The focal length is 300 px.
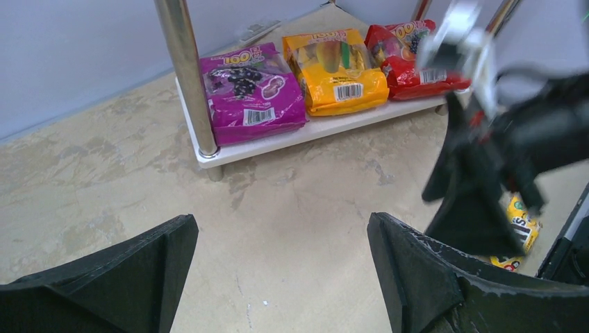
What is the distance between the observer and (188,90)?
325 mm

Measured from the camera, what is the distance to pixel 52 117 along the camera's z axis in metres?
0.530

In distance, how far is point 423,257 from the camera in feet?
0.293

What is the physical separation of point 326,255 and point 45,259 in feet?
1.219

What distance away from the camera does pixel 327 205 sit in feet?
1.524

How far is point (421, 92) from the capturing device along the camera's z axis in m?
0.484

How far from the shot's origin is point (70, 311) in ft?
0.217

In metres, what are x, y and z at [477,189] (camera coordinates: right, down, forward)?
(0.125, 0.014, 0.208)

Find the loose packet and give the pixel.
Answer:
[517, 232]

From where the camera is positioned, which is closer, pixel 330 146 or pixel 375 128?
pixel 330 146

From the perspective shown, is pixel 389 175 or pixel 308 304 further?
pixel 389 175

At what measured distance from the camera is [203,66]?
44.7 cm

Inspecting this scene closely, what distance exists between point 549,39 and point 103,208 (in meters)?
0.818

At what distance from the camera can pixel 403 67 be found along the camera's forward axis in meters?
0.469

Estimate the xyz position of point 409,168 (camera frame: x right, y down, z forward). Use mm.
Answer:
(192, -1, 518)

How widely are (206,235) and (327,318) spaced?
197 millimetres

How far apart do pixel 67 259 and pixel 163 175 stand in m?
0.164

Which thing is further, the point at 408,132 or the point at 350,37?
the point at 408,132
